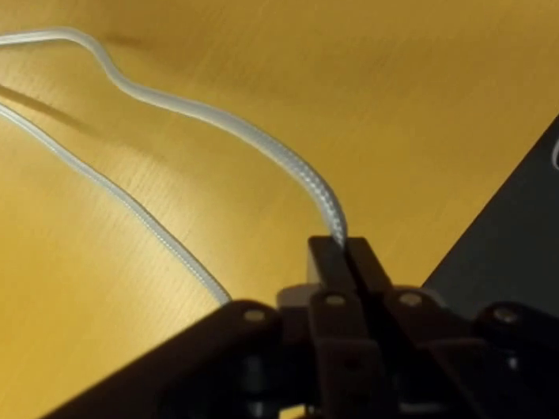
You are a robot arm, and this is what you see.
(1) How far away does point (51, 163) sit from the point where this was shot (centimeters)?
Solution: 38.5 cm.
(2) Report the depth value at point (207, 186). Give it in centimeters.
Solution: I'd estimate 42.1 cm.
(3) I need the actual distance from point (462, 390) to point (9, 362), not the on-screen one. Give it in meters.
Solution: 0.399 m
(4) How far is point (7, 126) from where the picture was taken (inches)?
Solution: 14.6 in or so.
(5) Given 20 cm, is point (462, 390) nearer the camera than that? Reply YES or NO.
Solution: YES
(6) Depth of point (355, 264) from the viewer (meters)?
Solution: 0.151 m from the camera.
